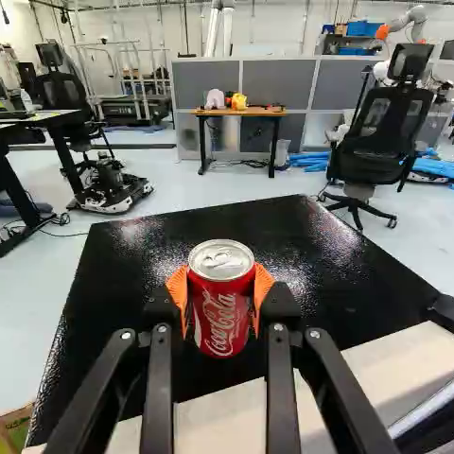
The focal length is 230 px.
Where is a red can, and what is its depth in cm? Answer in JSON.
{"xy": [221, 264], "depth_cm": 18.1}
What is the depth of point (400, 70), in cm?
123.2
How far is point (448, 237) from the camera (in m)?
1.712
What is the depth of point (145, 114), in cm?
503.5
